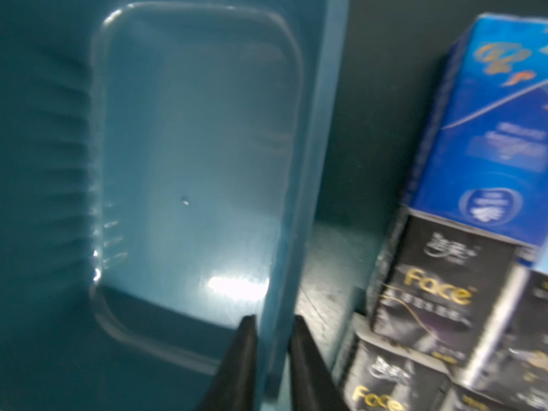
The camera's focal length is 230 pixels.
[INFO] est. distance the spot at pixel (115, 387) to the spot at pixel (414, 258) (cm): 18.2
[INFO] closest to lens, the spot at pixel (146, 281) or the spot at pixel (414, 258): spot at pixel (414, 258)
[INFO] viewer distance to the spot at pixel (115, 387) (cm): 13.7
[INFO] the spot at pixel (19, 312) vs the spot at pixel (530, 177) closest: spot at pixel (530, 177)
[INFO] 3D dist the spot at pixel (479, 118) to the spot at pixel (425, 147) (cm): 2.1
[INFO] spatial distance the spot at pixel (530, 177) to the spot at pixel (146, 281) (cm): 21.3
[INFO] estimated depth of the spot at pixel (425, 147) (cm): 11.2
